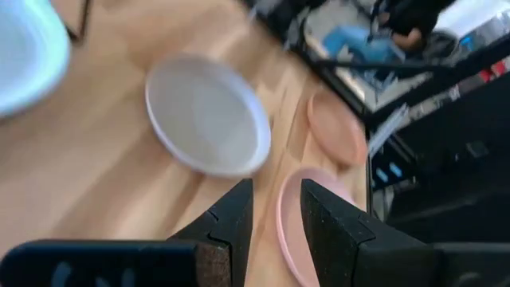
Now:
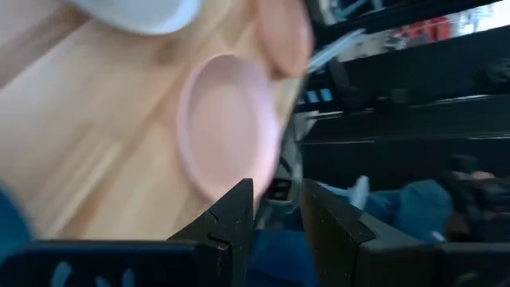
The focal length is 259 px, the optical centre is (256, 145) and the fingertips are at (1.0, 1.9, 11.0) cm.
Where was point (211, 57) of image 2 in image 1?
[288, 175]
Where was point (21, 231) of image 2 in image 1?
out of view
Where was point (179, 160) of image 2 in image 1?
[286, 264]
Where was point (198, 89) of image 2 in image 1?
[285, 204]
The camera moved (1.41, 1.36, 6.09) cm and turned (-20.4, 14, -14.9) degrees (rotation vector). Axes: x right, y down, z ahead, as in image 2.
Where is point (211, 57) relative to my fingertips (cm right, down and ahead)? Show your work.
Same point in image 1: (288, 175)
Lens distortion: small
Corrected for the turn = (288, 175) rotated by (20.4, -14, 14.9) degrees = (228, 81)
Shift in y = 81 - 57 = 24 px
Pixels from centre = 81 - 145 = -64 px
Depth = (focal length * move down - pixels from centre * move ahead) / shift = (259 * 1.36 - (-64) * 6.09) / 24 = (352.24 - (-389.76)) / 24 = 742 / 24 = 30.9 cm
Right of the camera = (x - centre x) * depth / focal length = (211 - 256) * 30.9 / 259 = -5.4 cm
Down from the camera = (y - centre y) * depth / focal length = (57 - 145) * 30.9 / 259 = -10.5 cm
From the fingertips = (right, down, depth) - fingertips = (-5.4, -10.5, 30.9) - (1.0, 1.9, 11.0) = (-6.4, -12.4, 19.9) cm
Between the fingers? no
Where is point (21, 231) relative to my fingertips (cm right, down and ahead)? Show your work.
Same point in image 1: out of view, so can't triangulate
Estimated depth ~ 17.4 cm
Right of the camera ~ -16.0 cm
Down from the camera ~ 5.8 cm
From the fingertips = (right, down, depth) - fingertips = (-16.0, 5.8, 17.4) - (1.0, 1.9, 11.0) = (-17.0, 3.9, 6.4) cm
Between the fingers? no
